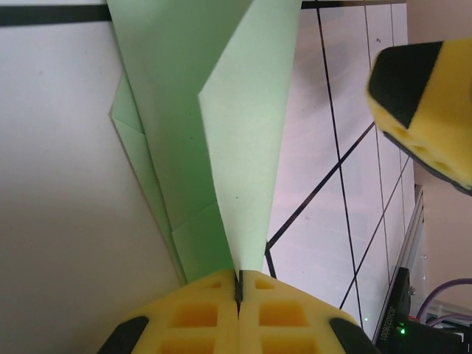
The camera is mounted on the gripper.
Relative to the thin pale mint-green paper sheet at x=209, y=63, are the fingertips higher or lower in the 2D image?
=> The fingertips are lower in the 2D image.
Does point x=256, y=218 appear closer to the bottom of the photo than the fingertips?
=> No.
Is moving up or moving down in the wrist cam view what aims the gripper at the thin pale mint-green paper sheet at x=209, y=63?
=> Go up.
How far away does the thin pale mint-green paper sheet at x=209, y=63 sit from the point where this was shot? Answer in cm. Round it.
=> Maybe 7 cm.
